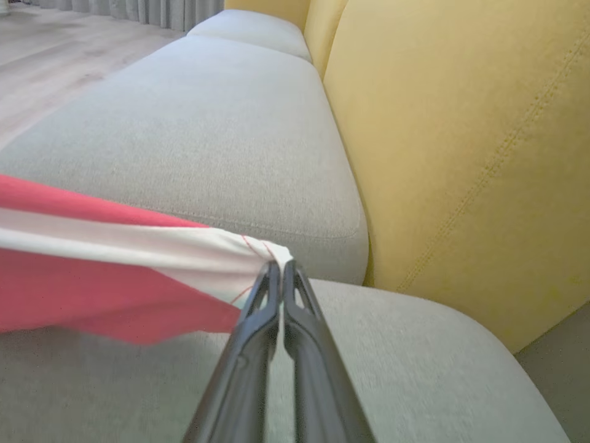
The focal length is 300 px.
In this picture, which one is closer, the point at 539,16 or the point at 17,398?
the point at 17,398

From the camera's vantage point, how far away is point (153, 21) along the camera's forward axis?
2.872 meters

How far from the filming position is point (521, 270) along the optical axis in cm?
38.1

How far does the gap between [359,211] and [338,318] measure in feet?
0.788

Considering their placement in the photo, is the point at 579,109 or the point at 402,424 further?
the point at 579,109

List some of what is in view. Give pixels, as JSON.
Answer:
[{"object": "garment", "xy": [37, 270]}]

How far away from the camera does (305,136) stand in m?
0.596

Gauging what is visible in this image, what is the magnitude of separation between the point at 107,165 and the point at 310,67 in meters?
0.945

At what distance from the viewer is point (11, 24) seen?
6.773 feet

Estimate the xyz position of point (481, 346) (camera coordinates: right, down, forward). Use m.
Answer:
(0.181, 0.122, 0.291)

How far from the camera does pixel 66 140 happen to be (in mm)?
406

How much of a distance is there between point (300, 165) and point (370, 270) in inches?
7.94

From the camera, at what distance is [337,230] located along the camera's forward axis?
1.407 ft

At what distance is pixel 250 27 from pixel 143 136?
4.453 ft

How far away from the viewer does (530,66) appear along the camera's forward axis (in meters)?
0.293

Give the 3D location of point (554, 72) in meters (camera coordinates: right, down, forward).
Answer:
(0.228, -0.131, 0.278)

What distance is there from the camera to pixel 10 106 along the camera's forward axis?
1.158m

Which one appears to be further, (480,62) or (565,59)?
(480,62)
